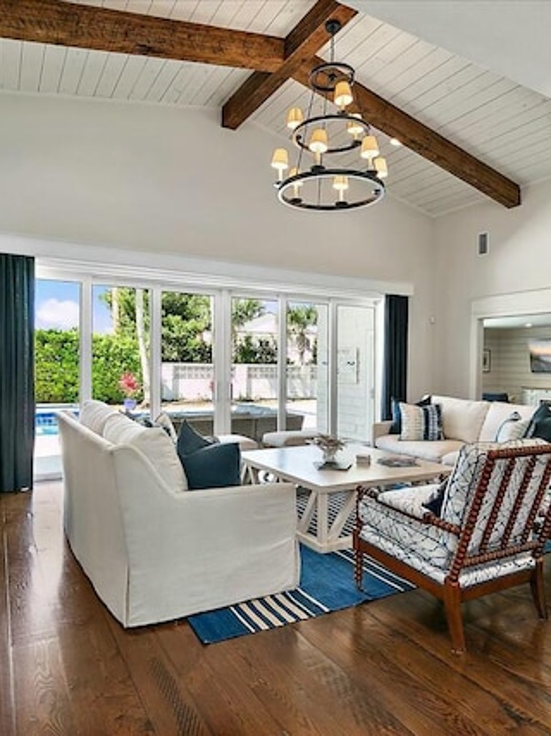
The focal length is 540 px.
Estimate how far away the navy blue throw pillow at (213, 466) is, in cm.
286.9
